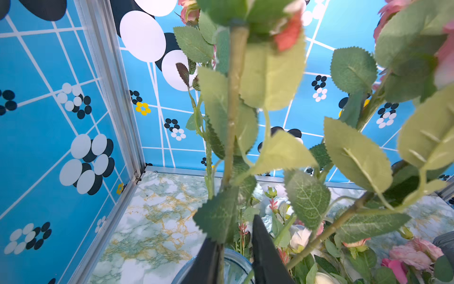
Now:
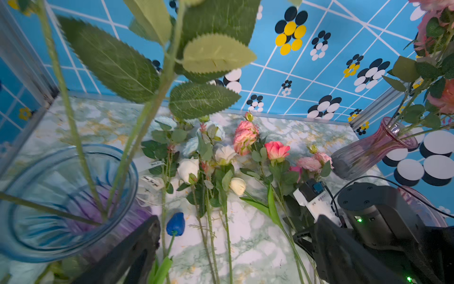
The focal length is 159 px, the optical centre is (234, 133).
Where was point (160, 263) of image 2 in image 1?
out of view
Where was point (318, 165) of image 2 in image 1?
[426, 261]
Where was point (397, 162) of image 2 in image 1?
out of view
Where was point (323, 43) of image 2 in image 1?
[391, 112]
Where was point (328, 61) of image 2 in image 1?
[397, 128]
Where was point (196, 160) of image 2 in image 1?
hidden
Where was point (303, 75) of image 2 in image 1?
hidden
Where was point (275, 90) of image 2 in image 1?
hidden
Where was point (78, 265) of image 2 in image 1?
out of view
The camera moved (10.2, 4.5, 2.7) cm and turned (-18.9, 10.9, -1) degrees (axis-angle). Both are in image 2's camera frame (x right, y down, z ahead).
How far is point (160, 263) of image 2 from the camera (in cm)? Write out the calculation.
In image 1: out of view, so can't triangulate
Depth by eye ~ 30.4 cm
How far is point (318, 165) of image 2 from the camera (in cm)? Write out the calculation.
In image 1: (426, 261)
Lens distortion: small, but non-square pixels can throw off triangulation
Depth by eye ~ 49.2 cm
